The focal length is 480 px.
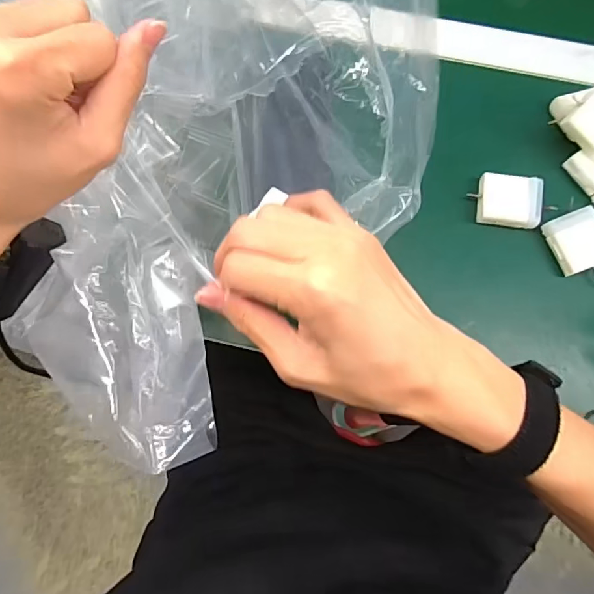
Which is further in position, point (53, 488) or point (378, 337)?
point (53, 488)

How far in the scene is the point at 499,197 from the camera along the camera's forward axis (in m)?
0.401

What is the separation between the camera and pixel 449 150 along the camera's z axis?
41.2 centimetres

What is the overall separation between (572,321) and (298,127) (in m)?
0.270

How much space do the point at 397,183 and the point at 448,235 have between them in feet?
0.413

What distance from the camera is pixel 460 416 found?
9.82 inches

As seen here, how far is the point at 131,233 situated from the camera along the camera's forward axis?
266 millimetres

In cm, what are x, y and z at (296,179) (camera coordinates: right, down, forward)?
(0.0, -7.6, 30.8)

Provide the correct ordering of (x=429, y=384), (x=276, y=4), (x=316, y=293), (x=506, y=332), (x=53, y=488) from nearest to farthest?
(x=316, y=293)
(x=429, y=384)
(x=276, y=4)
(x=506, y=332)
(x=53, y=488)

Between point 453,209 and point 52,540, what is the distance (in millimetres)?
1129

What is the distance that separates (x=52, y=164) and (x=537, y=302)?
37.0 centimetres

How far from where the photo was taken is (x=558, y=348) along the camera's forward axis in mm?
396

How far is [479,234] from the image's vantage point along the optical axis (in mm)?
414

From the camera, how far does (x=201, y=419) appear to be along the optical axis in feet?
0.737

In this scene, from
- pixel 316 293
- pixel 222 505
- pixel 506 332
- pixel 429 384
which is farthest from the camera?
pixel 222 505

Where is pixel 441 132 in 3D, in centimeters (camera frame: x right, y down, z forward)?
(12.4, -14.2, 40.9)

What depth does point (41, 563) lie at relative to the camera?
1.066 meters

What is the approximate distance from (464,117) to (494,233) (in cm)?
10.3

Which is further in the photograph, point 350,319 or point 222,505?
point 222,505

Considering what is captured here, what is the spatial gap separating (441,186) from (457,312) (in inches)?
4.34

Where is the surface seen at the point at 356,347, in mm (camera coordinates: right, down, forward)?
(29, 24, 234)

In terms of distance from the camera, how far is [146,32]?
220 millimetres

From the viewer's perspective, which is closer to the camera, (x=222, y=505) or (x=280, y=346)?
(x=280, y=346)
